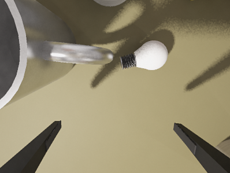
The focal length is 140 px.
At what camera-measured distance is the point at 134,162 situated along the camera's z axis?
0.180 metres

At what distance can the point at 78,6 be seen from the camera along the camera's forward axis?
137mm

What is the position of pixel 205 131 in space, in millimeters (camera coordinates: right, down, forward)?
(106, 53, 174)

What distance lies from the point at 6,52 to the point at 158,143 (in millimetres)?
192

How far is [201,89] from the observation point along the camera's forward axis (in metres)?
0.162

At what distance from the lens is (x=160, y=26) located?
14.5cm

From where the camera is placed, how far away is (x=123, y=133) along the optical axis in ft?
0.558

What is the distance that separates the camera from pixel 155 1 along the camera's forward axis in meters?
0.140

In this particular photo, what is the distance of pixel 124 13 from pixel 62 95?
0.107m

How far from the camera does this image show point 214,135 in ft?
0.575

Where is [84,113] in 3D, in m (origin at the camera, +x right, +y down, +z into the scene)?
(-0.035, 0.031, 0.163)

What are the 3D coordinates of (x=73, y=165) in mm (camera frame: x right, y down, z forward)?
(-53, 100, 178)

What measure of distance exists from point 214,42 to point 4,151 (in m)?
0.269

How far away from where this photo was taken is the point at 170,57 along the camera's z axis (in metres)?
0.153

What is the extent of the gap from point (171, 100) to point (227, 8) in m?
0.103

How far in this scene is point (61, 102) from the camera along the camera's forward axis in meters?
0.158
